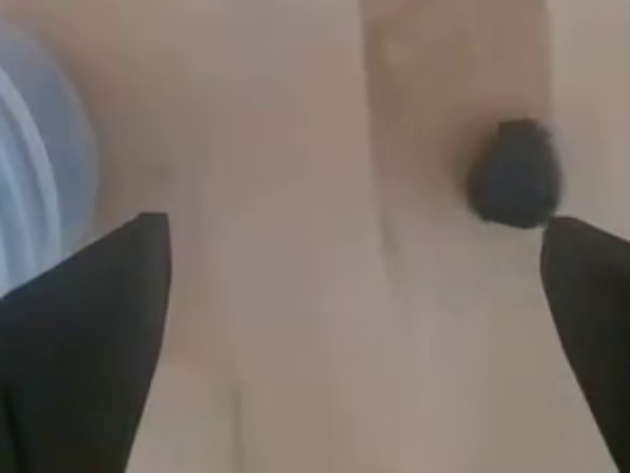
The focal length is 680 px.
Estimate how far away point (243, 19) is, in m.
0.173
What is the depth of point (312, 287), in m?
0.186
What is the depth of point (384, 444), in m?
0.195
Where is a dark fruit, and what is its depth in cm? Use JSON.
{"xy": [515, 174], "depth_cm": 17.5}
